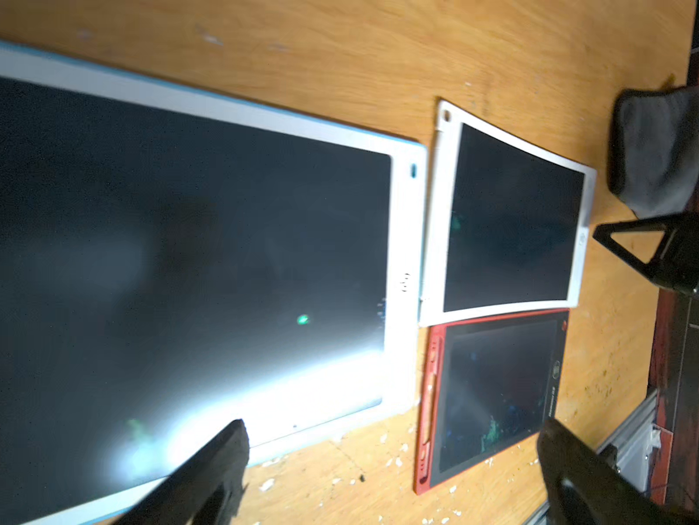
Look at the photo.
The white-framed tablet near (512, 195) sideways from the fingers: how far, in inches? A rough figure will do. Just about 5 inches right.
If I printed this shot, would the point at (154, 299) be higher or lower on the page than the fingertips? The point at (154, 299) is higher in the shot.
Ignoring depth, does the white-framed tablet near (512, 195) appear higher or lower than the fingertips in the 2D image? The white-framed tablet near (512, 195) is higher in the 2D image.
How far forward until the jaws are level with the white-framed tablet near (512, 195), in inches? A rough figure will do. Close to 8 inches.
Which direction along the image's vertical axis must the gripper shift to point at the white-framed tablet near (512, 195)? Up from the camera's view.
